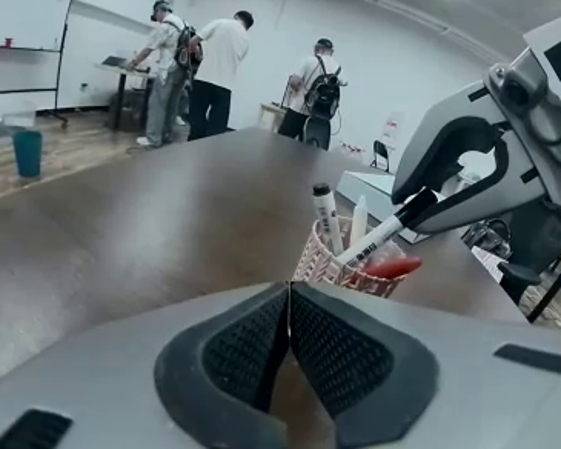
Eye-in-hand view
### which one closer to camera, the point at <403, 0> or the point at <163, 216>? Format: JSON
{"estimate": "point at <163, 216>"}

### Could you tell me how far apart the point at <160, 96> and the point at <314, 159> really are in mm? Format: JSON
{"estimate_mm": 2205}

### Looking at this photo, is the point at <245, 5> or the point at <408, 212> farther from where the picture was taken? Format: JSON
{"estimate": "point at <245, 5>"}

### How far away does the point at <77, 254> sit from the point where this was shot in mm? Format: JSON
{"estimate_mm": 196}

### Which is farther out, the point at <314, 159> or the point at <160, 96>? Format: JSON
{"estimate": "point at <160, 96>"}

### Now find how far the point at <245, 5> is from the point at <408, 212>. I need it in mm. Format: JSON
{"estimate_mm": 4513}

### How far is the point at <403, 0> away from the point at <163, 216> in mm? Format: JSON
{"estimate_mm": 4284}

